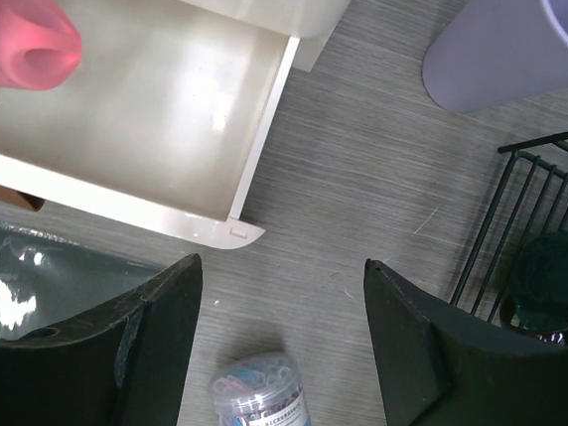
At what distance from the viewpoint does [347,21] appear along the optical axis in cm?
28.6

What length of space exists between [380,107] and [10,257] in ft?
0.895

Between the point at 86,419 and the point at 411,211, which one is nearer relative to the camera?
the point at 86,419

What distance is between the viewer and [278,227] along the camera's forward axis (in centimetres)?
27.8

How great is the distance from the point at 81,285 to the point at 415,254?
0.775ft

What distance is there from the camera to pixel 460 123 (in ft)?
0.980

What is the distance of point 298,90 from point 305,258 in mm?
121

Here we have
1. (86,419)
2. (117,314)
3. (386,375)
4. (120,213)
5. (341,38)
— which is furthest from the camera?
(341,38)

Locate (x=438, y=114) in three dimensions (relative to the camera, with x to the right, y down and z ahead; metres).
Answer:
(0.118, -0.075, 0.296)

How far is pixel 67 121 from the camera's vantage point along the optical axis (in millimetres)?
257

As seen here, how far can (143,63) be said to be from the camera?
26.0 centimetres

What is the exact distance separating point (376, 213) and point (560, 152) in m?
0.161

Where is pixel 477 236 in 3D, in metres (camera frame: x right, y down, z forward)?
(0.151, 0.019, 0.300)

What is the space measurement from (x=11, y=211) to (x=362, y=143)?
0.797 ft

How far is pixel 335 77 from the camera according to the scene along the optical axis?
0.285m

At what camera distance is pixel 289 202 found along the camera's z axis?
0.915ft

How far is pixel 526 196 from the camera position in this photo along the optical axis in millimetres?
300

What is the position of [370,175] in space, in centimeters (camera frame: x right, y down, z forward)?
(6.4, -2.8, 28.8)

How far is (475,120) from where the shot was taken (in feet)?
0.986

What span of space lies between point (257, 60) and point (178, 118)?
0.221 feet

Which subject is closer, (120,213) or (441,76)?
(120,213)

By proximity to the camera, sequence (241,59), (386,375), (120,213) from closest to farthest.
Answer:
(386,375)
(120,213)
(241,59)

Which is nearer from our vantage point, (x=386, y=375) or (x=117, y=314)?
(x=117, y=314)
